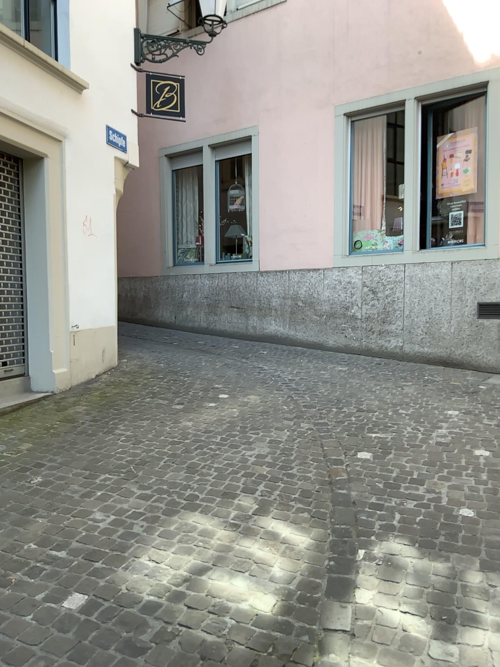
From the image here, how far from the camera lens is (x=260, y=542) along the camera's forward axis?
8.66 ft

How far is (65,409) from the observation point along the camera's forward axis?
475cm

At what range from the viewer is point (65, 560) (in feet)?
8.09

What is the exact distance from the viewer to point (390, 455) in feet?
12.2

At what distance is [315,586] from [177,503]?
3.31 feet

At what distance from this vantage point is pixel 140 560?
2.47 metres

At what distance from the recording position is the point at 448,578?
233 centimetres

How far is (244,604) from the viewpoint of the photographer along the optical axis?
2182mm

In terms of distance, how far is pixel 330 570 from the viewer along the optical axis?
7.90ft

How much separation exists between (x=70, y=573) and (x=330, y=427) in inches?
94.7

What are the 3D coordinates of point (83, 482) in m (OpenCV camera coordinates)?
(-1.00, 0.90, 3.30)

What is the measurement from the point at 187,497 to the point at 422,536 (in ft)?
4.15

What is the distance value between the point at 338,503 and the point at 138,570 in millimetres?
1175

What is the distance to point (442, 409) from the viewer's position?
465cm

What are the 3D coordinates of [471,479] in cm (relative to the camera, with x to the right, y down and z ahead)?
(131, 88, 328)

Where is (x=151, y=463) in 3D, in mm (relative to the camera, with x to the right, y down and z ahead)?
(-650, 859, 3588)

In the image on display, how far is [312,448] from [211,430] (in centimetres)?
82
